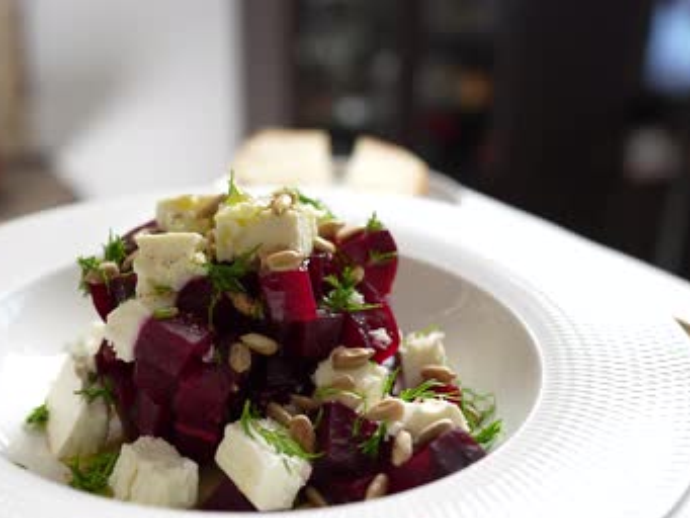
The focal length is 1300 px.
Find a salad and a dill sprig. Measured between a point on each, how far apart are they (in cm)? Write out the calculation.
Salad: pixel (253, 367), depth ~ 39.4 cm
Dill sprig: pixel (272, 436), depth ~ 36.5 cm
Difference across the image ~ 2.0 cm
Depth difference = 39.4 - 36.5 = 2.9 cm
Total distance = sqrt(difference across the image**2 + depth difference**2) = sqrt(2.0**2 + 2.9**2) = 3.5 cm
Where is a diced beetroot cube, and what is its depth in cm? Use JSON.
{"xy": [436, 460], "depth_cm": 35.6}
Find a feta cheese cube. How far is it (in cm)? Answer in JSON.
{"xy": [264, 229], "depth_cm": 38.4}
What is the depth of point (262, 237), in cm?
38.6
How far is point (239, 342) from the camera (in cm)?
38.5
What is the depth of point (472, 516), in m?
0.322
